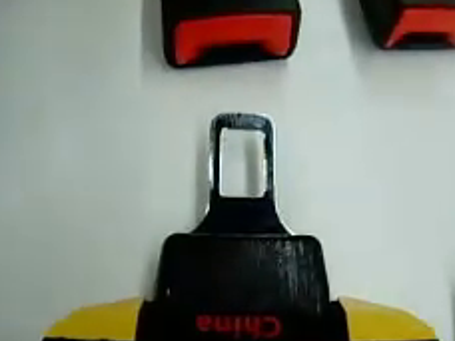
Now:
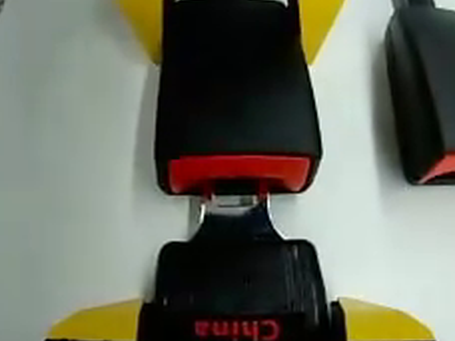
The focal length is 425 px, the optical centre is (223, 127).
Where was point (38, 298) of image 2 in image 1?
[60, 172]
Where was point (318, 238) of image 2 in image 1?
[305, 94]
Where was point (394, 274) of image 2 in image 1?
[376, 122]
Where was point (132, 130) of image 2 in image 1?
[134, 23]
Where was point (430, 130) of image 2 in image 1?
out of view
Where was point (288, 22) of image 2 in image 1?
out of view
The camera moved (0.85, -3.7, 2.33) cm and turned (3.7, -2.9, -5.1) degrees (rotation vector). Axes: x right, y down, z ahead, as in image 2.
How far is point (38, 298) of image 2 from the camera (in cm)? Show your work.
Match in image 1: (60, 172)
Lens distortion: too large to triangulate
Depth by eye: about 12.6 cm
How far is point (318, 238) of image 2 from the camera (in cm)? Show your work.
Match in image 1: (305, 94)
Lens distortion: small
Without the rotation = (305, 94) rotated by (-3.7, 2.9, 5.1) degrees = (329, 130)
Shift in y = 130 - 238 = -108 px
Pixels from centre = 130 - 127 = 3 px
Depth = (focal length * move down - pixels from centre * move ahead) / shift = (425 * (-3.7) - 3 * 2.33) / (-108) = (-1572.5 - 6.99) / (-108) = -1579.49 / (-108) = 14.6 cm
